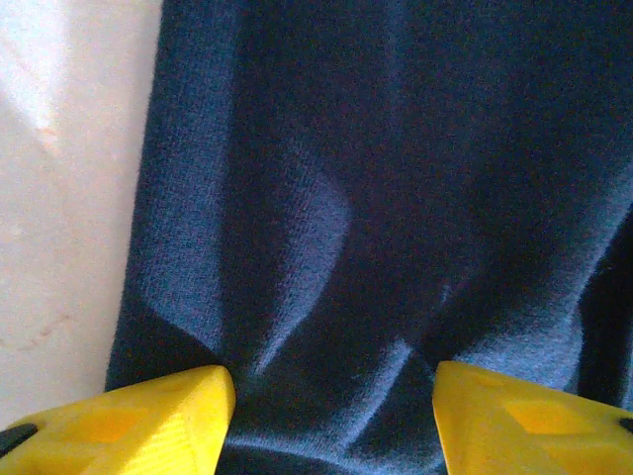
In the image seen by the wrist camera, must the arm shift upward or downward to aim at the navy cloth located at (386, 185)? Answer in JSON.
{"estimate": "up"}
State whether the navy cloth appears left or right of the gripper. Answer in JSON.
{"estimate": "right"}
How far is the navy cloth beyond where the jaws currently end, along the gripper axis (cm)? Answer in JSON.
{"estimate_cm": 0.6}
